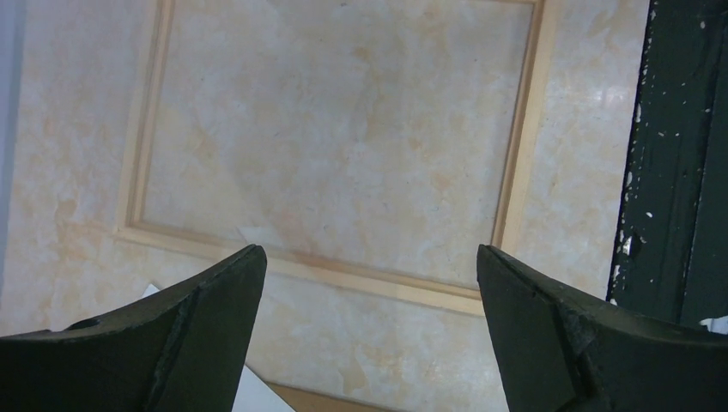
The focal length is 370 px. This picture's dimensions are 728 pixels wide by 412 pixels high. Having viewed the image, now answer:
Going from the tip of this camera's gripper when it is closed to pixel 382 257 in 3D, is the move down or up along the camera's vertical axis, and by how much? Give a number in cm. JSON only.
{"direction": "down", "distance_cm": 3.5}

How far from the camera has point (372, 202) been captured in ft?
1.30

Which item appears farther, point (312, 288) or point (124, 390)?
point (312, 288)

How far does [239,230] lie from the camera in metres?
0.42

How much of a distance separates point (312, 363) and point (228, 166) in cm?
23.9

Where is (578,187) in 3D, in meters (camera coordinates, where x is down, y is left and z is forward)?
(-0.019, -0.208, 0.369)

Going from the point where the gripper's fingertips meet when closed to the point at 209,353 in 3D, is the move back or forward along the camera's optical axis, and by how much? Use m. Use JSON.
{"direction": "back", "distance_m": 0.051}

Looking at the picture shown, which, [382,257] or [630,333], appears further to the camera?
[382,257]

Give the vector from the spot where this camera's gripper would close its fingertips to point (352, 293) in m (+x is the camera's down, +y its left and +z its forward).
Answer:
(0.075, 0.019, 0.253)

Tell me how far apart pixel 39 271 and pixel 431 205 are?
0.49 metres

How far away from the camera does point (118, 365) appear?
63 millimetres

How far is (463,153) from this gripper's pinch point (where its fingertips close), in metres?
0.26

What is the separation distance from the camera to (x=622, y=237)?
1.190 feet

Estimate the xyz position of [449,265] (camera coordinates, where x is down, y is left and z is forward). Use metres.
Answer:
(0.062, -0.083, 0.388)

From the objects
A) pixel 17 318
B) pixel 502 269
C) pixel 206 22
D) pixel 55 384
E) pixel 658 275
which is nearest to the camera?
pixel 55 384

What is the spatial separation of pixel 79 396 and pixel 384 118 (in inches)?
14.35

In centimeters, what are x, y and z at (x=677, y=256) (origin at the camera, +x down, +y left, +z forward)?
(4.8, -29.7, 35.4)

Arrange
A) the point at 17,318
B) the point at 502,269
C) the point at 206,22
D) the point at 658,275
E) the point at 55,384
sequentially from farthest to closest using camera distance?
the point at 17,318 → the point at 206,22 → the point at 658,275 → the point at 502,269 → the point at 55,384

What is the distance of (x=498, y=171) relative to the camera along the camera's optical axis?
37.9 cm

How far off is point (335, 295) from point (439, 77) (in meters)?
0.26

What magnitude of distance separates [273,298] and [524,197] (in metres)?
0.29

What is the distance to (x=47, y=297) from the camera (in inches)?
17.93

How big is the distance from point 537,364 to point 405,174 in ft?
1.00

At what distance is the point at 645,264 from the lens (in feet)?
1.18

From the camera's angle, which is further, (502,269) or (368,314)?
(368,314)

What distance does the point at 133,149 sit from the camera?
1.421 ft

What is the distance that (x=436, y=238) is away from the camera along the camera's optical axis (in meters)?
0.39
